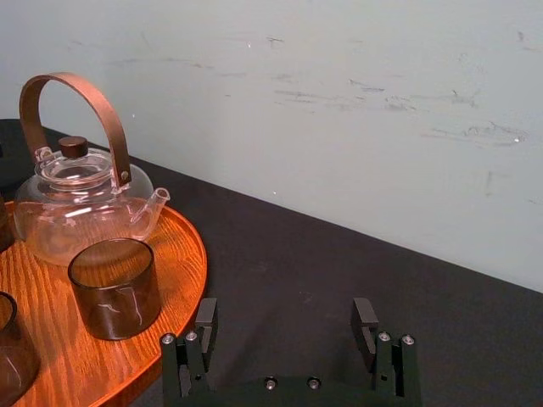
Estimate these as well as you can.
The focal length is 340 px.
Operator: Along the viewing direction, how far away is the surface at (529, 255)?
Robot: 0.362 m from the camera.
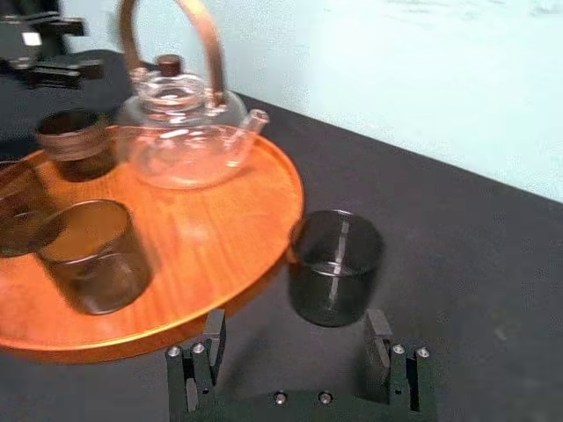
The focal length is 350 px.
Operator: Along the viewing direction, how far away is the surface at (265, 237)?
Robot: 0.318 m from the camera.
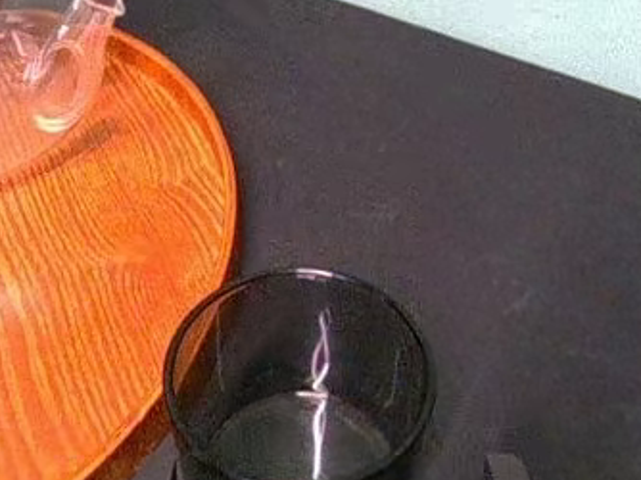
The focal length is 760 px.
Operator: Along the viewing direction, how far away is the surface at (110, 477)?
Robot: 0.215 m from the camera.
